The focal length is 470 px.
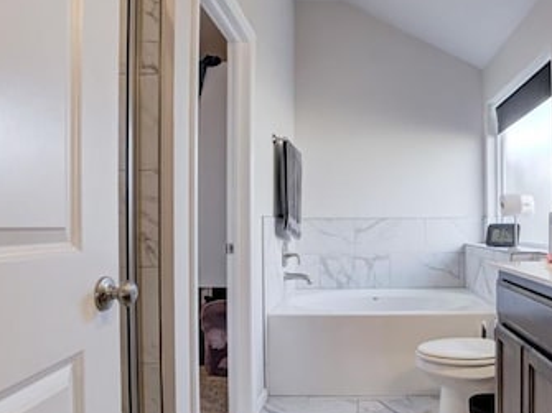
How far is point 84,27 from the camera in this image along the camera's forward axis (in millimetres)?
915

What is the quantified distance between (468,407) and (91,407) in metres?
1.76

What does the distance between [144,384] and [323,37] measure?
319 cm

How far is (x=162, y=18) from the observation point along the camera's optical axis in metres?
1.54

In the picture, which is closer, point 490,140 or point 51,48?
point 51,48

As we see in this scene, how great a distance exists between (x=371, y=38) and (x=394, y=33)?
19 cm

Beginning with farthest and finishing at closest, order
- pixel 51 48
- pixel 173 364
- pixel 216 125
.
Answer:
pixel 216 125 → pixel 173 364 → pixel 51 48

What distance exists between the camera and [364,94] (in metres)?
3.82

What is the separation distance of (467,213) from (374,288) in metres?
0.97

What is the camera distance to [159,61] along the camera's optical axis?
1541 mm

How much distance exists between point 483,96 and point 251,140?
2169 millimetres

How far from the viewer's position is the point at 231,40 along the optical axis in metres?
2.45

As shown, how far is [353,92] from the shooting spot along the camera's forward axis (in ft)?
12.6

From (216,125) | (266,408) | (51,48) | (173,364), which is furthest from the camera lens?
(216,125)

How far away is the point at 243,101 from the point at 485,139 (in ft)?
6.99

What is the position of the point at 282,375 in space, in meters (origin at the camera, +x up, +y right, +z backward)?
(-1.03, 0.05, -2.84)

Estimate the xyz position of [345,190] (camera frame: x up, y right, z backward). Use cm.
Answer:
(13, 57, -380)

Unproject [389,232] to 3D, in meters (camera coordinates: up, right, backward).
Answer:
(-0.21, 0.93, -3.73)

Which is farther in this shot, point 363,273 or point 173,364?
point 363,273

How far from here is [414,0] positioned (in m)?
3.26

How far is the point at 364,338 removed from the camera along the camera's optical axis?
277 cm

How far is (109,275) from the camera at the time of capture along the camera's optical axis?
981 millimetres

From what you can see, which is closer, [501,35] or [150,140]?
[150,140]
